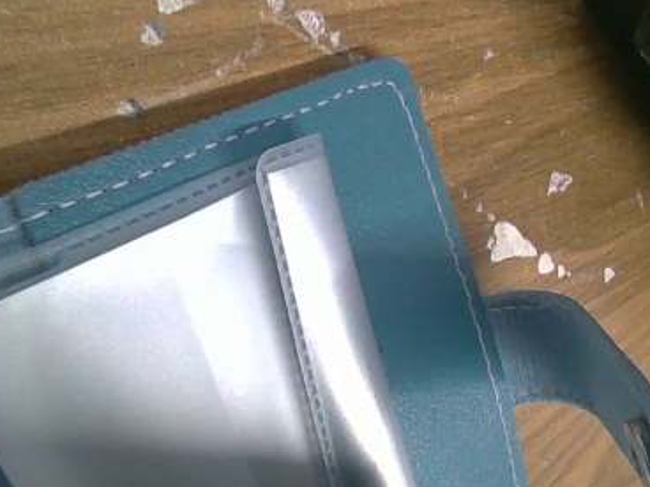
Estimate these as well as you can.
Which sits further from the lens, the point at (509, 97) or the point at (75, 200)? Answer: the point at (509, 97)
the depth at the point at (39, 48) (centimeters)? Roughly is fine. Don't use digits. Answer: eight centimetres
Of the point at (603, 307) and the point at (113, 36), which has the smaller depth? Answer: the point at (113, 36)
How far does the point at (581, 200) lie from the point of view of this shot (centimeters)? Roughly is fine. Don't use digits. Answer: fourteen centimetres
